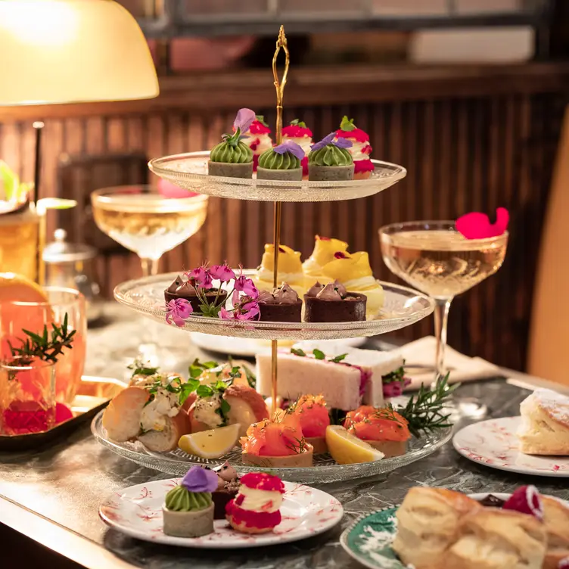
**Estimate how far from the lens the three-tier serving stand @ (277, 193) is. Report lengths in metres. Roughly is fine.**
1.3

**Estimate how far from the lens the bottom tier glass plate @ (290, 474) is. Report lengths in metres. Roughly is fine.**
1.2

**Estimate how far from the lens the gold center rod @ (277, 204) is. Report lengths in metres. Roughly is fine.**
1.3

